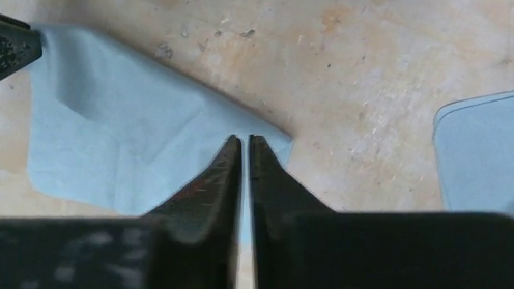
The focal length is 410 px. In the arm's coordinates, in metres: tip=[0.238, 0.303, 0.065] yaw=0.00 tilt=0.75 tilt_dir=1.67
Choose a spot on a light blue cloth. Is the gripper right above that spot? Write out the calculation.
Light blue cloth: pixel (510, 148)
Going straight down, the gripper lands at: (258, 114)
Error right in the picture ≈ 0.122 m
Error up in the picture ≈ -0.013 m
Picture right, in the arm's axes = (cos(yaw), sin(yaw)) = (cos(0.00), sin(0.00)) = (1.000, 0.000)
Picture up, in the arm's axes = (-sin(yaw), cos(yaw)) = (0.000, 1.000)
Move = error right * picture right + error up * picture up = 0.122 * (1.000, 0.000) + (-0.013) * (0.000, 1.000) = (0.122, -0.013) m
Target = tip + move = (0.238, 0.303) + (0.122, -0.013) = (0.360, 0.290) m
Distance to move = sqrt(0.122^2 + (-0.013)^2) = 0.123 m
Lined up (within 0.02 m)? 0.123 >= 0.02, so no
